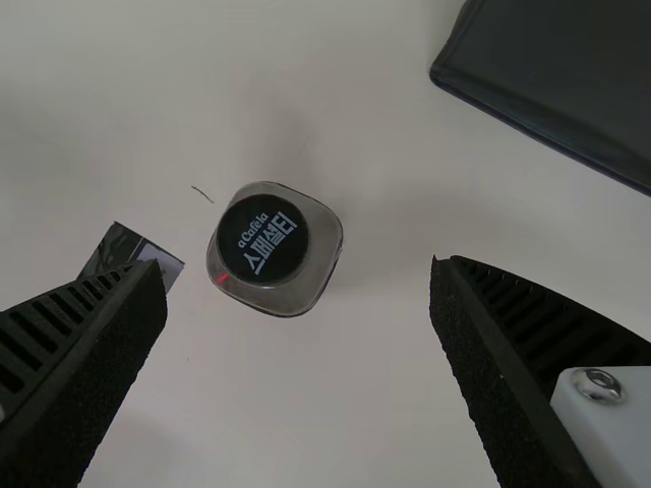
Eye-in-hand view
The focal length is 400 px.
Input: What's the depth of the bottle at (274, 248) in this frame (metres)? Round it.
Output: It's roughly 0.17 m from the lens.
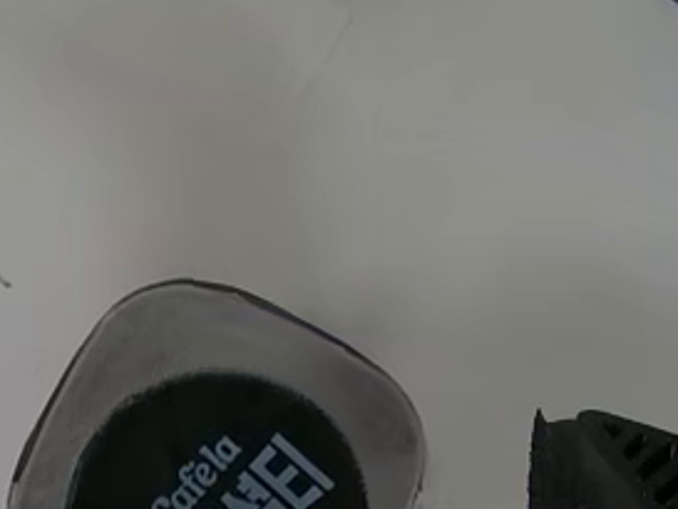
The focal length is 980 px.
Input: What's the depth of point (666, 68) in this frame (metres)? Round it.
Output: It's roughly 0.32 m from the lens.
